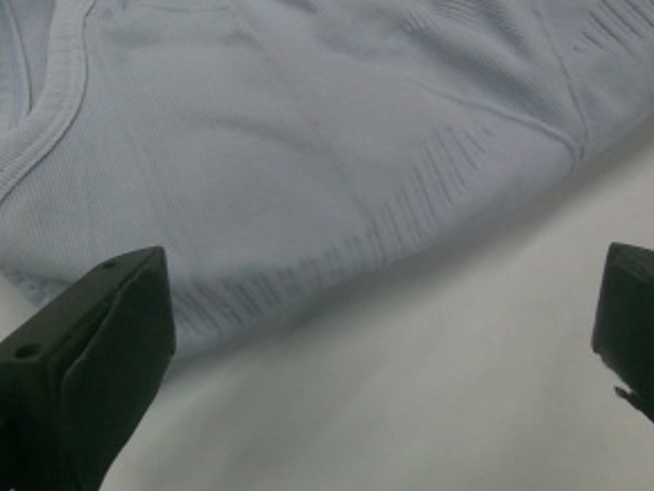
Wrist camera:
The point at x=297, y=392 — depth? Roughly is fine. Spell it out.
one hundred forty-three millimetres
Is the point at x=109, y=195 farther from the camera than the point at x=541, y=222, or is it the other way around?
the point at x=541, y=222
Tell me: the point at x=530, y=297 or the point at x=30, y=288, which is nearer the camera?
the point at x=30, y=288
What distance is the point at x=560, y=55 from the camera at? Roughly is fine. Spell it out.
one hundred fifty-eight millimetres
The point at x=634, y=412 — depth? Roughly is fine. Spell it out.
one hundred forty-nine millimetres
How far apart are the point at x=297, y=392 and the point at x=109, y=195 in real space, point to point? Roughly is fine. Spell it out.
seventy-five millimetres
